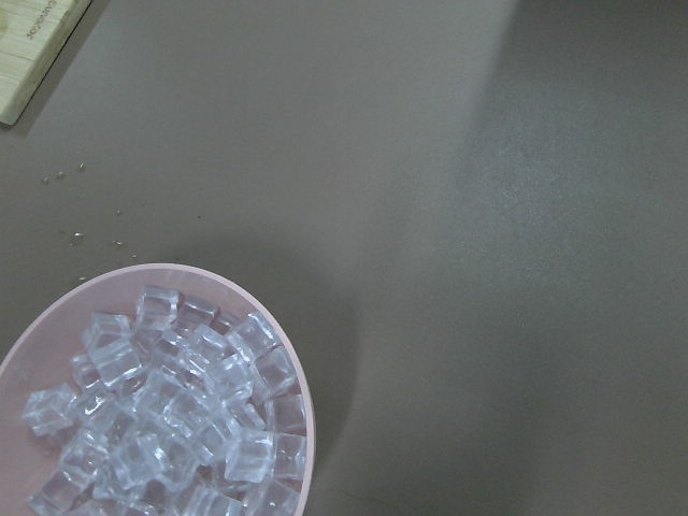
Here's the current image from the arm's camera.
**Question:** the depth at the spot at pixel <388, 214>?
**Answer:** It's 38.2 cm away.

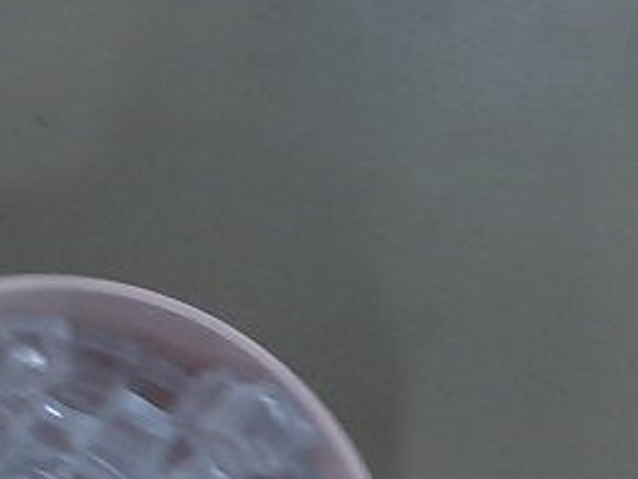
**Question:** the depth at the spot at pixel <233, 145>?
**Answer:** It's 41.5 cm away.

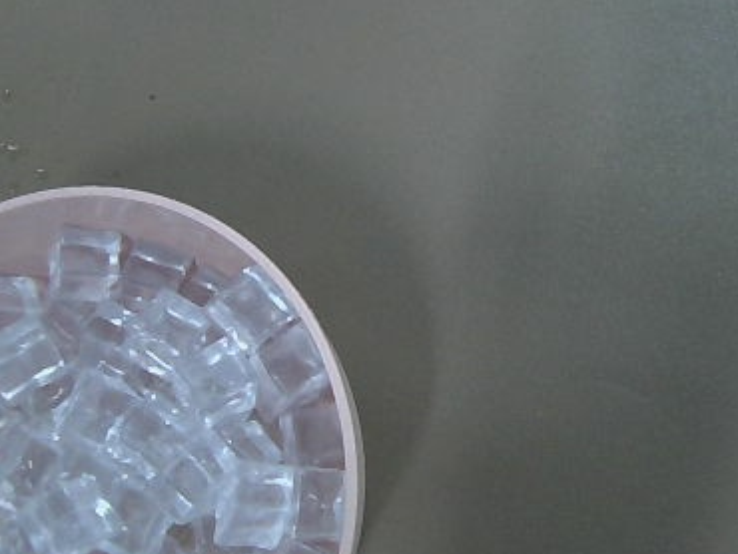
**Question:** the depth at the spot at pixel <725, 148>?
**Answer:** It's 36.2 cm away.

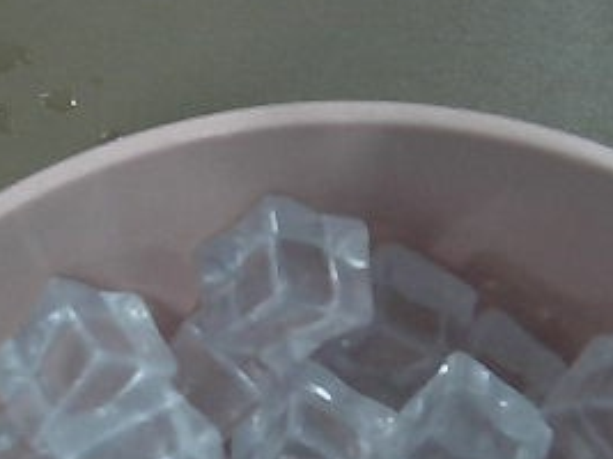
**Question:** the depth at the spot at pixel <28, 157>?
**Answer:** It's 26.3 cm away.

